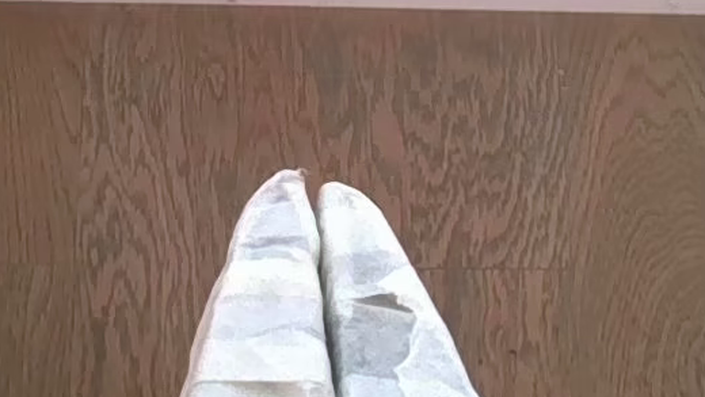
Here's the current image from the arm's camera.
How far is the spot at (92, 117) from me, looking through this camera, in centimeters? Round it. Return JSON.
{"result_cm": 69}
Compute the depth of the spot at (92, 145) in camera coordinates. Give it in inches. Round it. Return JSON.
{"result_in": 27}
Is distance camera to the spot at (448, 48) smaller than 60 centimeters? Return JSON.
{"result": false}
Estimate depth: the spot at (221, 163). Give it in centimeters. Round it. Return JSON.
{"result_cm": 70}
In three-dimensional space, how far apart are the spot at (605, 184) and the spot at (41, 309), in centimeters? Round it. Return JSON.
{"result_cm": 46}
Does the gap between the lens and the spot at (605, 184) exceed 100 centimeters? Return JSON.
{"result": false}
